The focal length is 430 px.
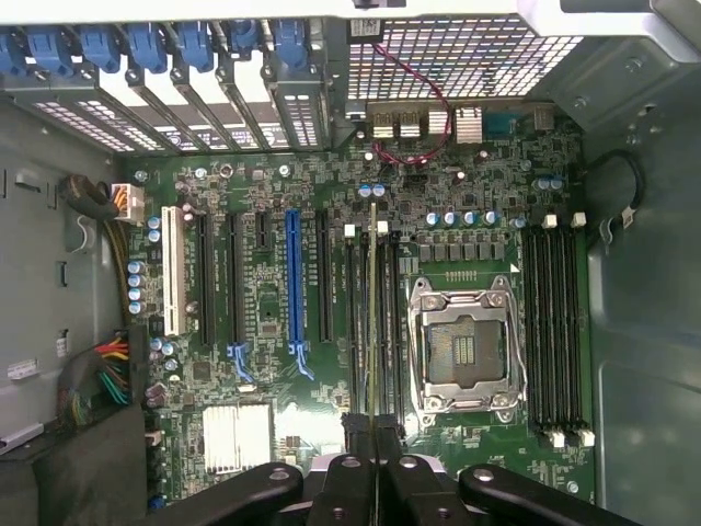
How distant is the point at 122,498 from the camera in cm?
24.4

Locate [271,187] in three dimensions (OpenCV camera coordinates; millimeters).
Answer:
(-55, -56, 303)

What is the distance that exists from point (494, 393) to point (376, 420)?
0.585 feet

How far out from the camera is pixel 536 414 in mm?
299

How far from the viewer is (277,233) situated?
30.2 cm

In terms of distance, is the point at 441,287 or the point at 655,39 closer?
the point at 655,39

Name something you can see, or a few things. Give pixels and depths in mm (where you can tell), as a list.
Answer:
- CPU socket [460,345]: 300 mm
- ram [372,330]

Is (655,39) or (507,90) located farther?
(507,90)

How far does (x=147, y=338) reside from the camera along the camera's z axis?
292mm

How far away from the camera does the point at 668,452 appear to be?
0.774ft

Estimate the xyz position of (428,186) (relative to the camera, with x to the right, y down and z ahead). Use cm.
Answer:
(5.6, -5.7, 30.5)

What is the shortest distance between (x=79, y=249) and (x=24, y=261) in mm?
44

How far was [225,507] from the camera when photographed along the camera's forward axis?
8.6cm

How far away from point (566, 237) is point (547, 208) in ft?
0.079

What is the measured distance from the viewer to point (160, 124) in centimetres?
24.3

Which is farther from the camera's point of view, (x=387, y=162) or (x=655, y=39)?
(x=387, y=162)

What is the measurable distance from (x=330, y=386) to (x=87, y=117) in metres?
0.218

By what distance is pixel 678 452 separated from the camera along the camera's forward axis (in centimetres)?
22.9
